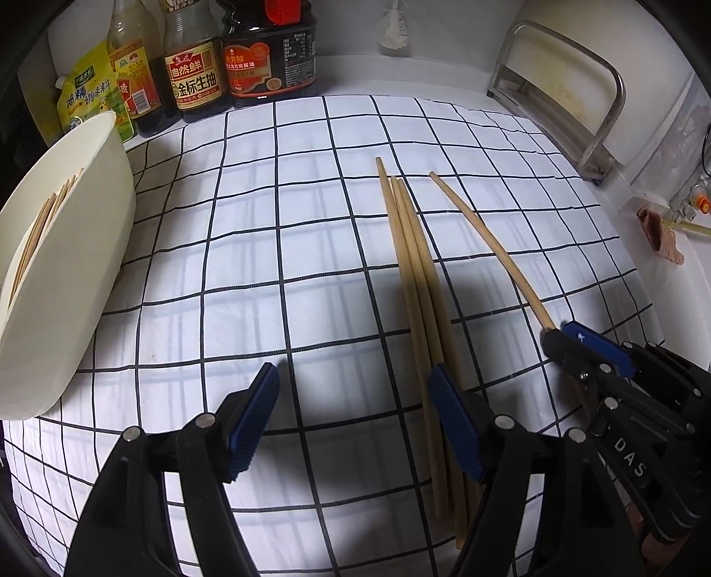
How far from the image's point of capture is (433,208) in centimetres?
17.5

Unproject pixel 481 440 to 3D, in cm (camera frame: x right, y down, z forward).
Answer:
(3.8, 4.3, 6.7)

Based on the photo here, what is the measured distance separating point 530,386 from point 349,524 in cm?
12.1

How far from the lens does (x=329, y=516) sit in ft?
0.311

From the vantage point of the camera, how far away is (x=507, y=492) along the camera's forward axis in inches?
1.76

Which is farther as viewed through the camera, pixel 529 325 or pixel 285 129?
pixel 285 129

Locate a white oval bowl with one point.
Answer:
[76, 284]

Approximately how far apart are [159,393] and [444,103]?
13.89 inches

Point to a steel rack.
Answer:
(565, 102)

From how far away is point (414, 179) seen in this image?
0.187 m

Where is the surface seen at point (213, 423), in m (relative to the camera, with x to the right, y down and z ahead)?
(-0.044, 0.039, 0.070)

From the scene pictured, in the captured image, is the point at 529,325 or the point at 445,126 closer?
the point at 529,325

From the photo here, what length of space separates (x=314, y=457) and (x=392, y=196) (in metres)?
0.163

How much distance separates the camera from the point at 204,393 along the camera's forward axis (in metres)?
0.115

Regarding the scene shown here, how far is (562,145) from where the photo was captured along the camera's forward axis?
227 millimetres

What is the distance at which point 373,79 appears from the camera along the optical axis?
285 millimetres

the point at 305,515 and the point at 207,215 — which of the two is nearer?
the point at 305,515

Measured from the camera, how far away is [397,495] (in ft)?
0.332

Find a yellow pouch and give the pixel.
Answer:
(85, 98)

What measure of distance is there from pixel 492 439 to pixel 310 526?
0.092 m
